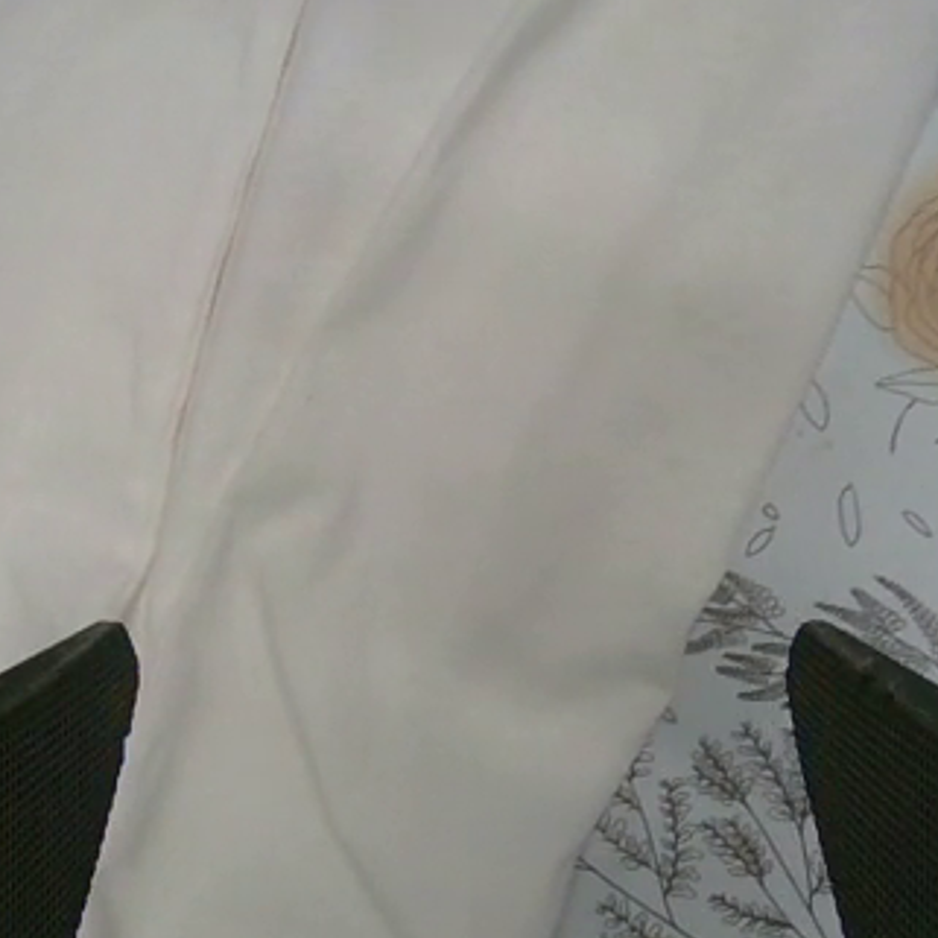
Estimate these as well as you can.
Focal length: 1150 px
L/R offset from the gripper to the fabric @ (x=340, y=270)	3.0 cm left
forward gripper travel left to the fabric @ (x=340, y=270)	13.8 cm
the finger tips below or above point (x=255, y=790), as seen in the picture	above
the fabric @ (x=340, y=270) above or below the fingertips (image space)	above
